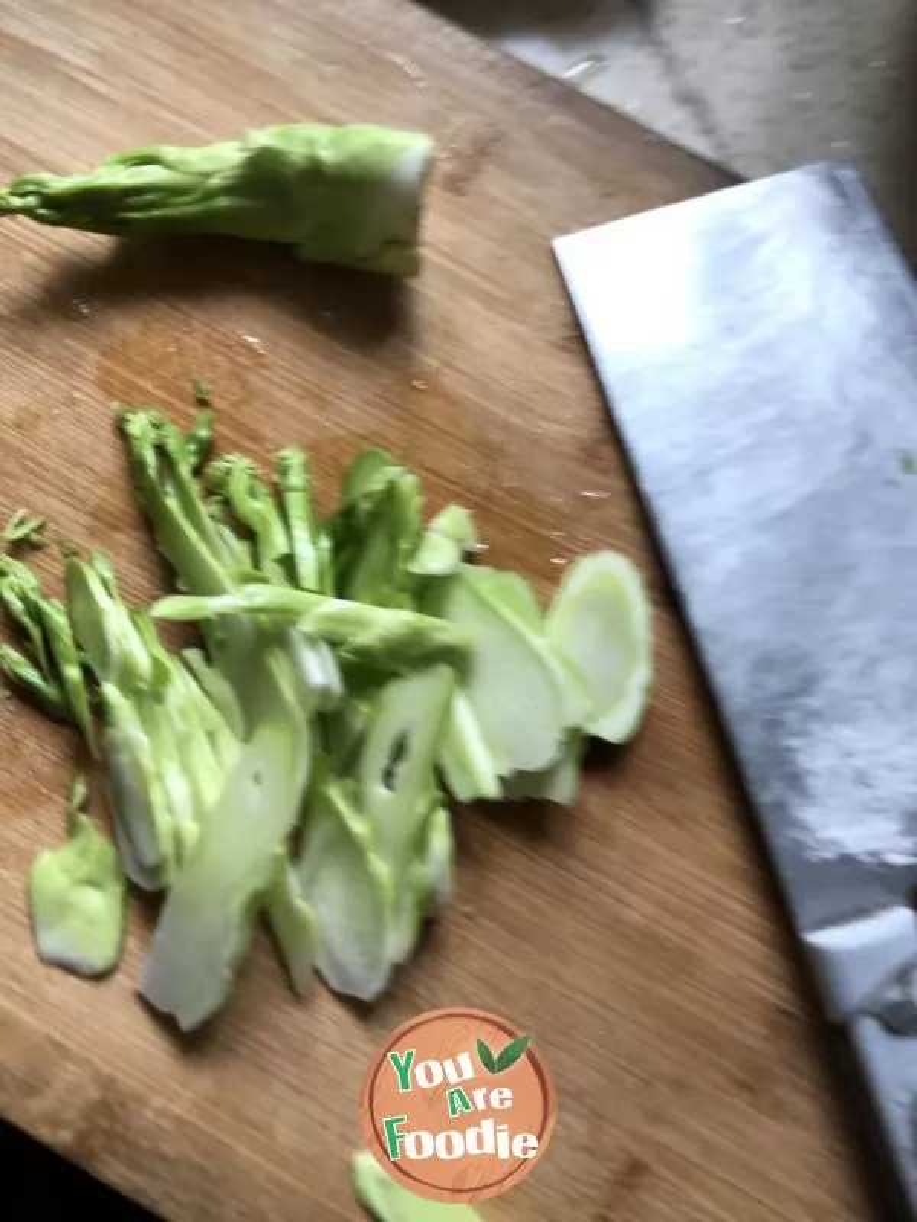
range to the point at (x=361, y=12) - 60.7 centimetres.
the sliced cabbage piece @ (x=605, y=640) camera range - 54.3 centimetres.
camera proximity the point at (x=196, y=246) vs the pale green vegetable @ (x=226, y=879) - The pale green vegetable @ (x=226, y=879).
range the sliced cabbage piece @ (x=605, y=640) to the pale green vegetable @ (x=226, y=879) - 12.0 centimetres.
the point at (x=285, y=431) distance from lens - 57.1 centimetres.
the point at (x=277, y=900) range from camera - 51.7 centimetres.
